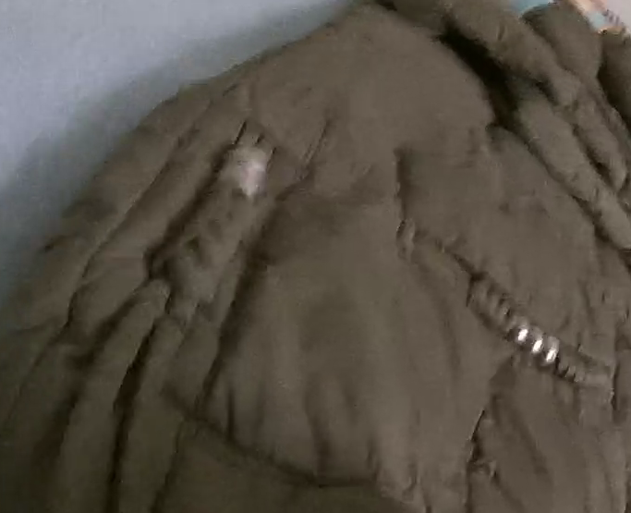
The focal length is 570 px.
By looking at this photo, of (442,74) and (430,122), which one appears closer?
(430,122)

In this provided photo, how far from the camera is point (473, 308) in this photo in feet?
0.576

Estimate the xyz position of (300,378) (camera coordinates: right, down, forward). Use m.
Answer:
(-0.003, 0.025, 0.113)

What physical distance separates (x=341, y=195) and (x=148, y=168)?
0.172 ft

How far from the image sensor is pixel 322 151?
160 millimetres

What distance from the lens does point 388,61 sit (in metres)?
0.230

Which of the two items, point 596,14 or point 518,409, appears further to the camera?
point 596,14

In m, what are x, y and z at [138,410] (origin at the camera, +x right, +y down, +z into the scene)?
(-0.030, 0.025, 0.091)

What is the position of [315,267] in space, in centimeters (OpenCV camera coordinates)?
(0.0, 0.3, 13.1)

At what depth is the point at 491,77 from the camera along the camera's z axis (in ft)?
1.033

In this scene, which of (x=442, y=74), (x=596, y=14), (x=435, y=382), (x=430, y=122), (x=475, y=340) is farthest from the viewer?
(x=596, y=14)

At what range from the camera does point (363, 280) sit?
0.459 ft

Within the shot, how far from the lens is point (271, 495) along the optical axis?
0.094m

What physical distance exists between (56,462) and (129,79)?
0.142 m

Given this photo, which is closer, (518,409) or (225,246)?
(225,246)

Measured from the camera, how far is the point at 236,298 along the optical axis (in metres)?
0.116

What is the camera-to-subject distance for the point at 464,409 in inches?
6.05

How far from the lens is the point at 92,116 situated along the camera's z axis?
0.164m

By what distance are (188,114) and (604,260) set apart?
0.251m

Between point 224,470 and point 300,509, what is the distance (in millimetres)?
16

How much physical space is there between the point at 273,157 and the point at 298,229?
2.3 cm

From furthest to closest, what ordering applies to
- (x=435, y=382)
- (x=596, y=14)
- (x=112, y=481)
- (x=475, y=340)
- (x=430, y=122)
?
1. (x=596, y=14)
2. (x=430, y=122)
3. (x=475, y=340)
4. (x=435, y=382)
5. (x=112, y=481)

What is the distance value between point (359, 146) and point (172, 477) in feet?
0.387
